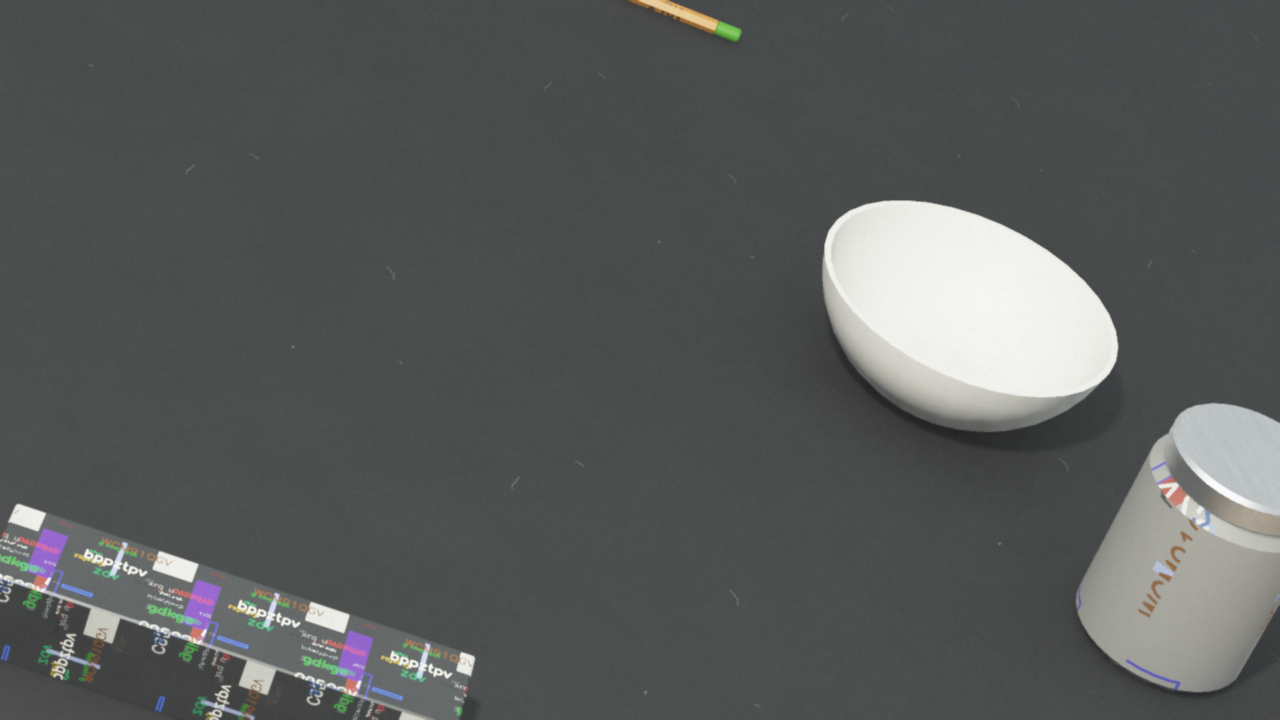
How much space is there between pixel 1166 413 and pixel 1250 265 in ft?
0.60

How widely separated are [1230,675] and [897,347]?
0.21 m

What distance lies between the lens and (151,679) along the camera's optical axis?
4.297 feet

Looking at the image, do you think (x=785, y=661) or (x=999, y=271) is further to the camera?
(x=999, y=271)

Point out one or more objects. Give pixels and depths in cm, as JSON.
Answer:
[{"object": "jar", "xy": [1192, 554], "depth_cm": 149.6}]

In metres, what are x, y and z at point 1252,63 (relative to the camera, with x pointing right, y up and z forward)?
(0.373, 0.181, 2.077)

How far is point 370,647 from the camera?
4.352 feet

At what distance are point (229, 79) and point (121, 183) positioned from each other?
12.2 centimetres

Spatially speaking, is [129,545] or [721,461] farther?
[721,461]

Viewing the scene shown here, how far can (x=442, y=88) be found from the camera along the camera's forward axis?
175.0 cm

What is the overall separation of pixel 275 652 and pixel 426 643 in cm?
6.5

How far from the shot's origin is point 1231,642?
152.3 centimetres

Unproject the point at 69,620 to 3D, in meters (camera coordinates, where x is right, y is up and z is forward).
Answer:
(-0.217, -0.099, 1.298)

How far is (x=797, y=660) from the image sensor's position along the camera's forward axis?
4.832 feet

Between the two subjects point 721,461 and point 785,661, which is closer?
point 785,661

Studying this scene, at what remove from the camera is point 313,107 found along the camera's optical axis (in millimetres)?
1696

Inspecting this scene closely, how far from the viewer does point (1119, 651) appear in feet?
5.03

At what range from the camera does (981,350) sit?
5.602 ft
